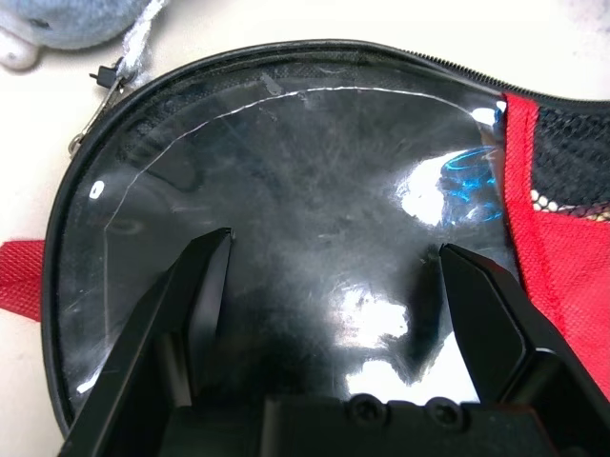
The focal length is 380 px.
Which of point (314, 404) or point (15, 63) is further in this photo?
point (15, 63)

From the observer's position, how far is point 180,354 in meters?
0.079

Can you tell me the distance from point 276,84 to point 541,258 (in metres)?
0.129

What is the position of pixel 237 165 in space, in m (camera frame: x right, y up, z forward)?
(-0.025, 0.024, 0.140)

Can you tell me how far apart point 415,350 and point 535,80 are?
0.472 feet

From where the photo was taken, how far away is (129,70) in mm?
155

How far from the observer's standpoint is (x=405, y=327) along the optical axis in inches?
5.27

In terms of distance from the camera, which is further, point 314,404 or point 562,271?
point 562,271

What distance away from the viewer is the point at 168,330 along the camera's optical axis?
7.7cm

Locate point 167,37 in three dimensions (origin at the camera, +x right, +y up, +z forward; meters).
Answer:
(-0.061, 0.086, 0.165)

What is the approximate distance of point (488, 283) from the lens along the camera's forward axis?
9.8cm

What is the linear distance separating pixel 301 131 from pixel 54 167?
98mm

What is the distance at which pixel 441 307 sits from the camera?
136 mm

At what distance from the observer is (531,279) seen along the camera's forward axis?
152mm

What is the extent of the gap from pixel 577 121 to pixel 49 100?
0.224m

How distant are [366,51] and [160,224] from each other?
0.340 feet

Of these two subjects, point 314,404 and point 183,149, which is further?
point 183,149

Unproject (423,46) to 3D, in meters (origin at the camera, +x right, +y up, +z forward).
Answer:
(0.056, 0.087, 0.176)

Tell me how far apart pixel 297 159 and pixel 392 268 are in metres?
0.054

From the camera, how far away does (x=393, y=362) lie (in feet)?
0.430

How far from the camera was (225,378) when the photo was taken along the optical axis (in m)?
0.126
